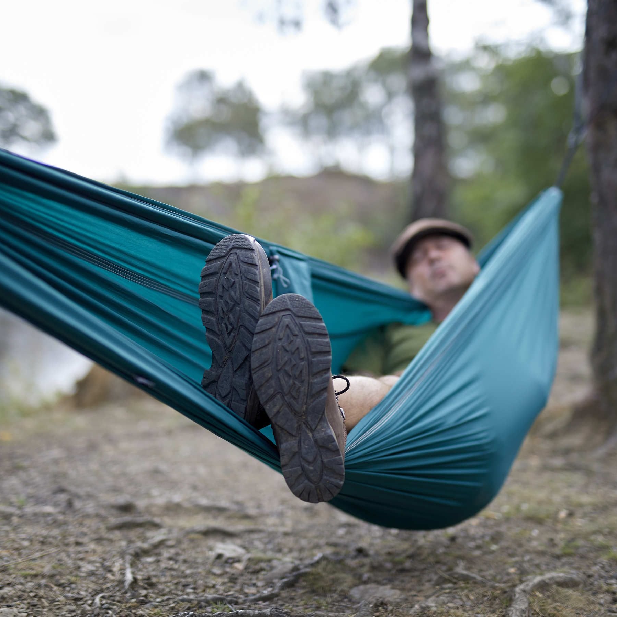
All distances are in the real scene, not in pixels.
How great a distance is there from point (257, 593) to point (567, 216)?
25.8 feet

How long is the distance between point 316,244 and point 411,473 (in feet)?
13.8

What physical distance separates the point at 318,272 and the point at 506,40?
284 cm

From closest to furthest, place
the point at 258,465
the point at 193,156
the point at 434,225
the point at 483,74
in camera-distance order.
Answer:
the point at 434,225 → the point at 258,465 → the point at 483,74 → the point at 193,156

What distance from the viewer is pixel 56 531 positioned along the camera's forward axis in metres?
1.66

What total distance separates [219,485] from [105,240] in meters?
1.37

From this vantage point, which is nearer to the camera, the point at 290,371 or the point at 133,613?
the point at 290,371

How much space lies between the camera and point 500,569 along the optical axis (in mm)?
1465

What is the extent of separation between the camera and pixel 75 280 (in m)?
1.18

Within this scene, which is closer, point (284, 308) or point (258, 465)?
point (284, 308)

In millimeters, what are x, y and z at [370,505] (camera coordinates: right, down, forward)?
(152, 482, 1384)

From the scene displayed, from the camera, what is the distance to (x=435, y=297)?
205 cm

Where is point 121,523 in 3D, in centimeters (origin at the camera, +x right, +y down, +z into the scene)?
(-57, 66, 174)

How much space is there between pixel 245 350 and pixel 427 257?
1.18m

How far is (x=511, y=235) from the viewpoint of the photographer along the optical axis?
2.12m

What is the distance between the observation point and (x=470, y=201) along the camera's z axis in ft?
33.8

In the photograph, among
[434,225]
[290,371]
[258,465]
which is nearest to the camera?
[290,371]

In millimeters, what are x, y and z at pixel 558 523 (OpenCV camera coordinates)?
(782, 672, 1774)

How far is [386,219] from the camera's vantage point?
657 inches

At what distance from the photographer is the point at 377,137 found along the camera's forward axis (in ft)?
80.0

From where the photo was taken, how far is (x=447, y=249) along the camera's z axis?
2.08m

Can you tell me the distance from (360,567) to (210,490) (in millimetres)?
869
